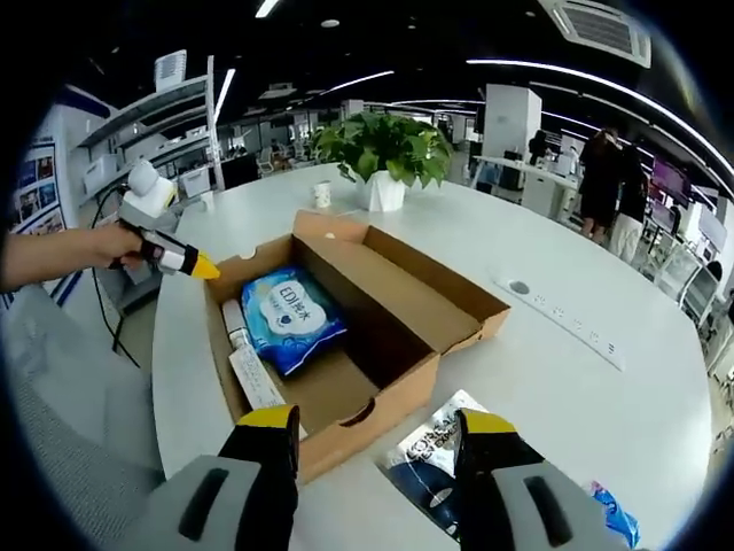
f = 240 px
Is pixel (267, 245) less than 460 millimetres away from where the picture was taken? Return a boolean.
True
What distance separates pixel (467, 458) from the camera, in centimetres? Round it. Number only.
7
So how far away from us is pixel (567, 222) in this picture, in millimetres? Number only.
2244
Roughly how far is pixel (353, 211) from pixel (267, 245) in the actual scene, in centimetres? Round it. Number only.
40
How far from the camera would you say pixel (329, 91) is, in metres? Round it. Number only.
4.53
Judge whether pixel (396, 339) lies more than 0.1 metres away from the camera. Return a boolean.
True
